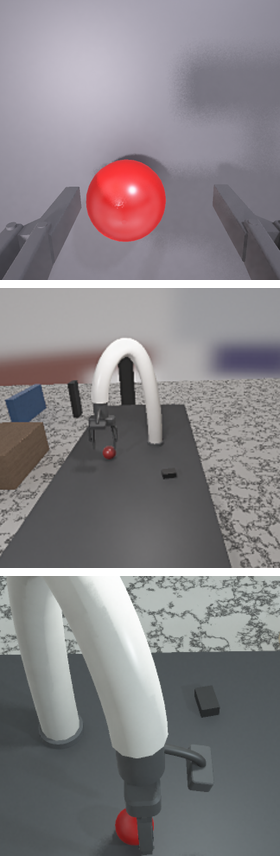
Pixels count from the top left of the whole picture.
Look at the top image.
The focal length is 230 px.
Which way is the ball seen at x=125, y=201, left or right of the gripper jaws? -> Left
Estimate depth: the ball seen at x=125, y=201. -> About 0.167 m
